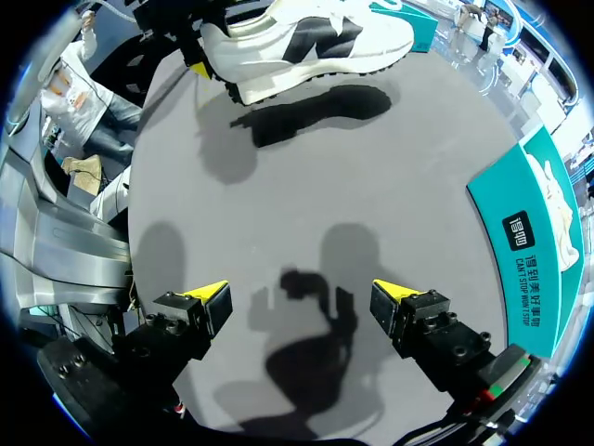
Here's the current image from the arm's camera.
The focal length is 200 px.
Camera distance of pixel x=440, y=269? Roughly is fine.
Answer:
22 cm
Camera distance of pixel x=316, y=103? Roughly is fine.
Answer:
32 cm
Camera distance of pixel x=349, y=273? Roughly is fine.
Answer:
23 cm
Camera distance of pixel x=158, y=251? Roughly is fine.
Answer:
26 cm
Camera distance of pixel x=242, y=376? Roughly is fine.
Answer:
20 cm
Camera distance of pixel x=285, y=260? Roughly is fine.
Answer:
24 cm
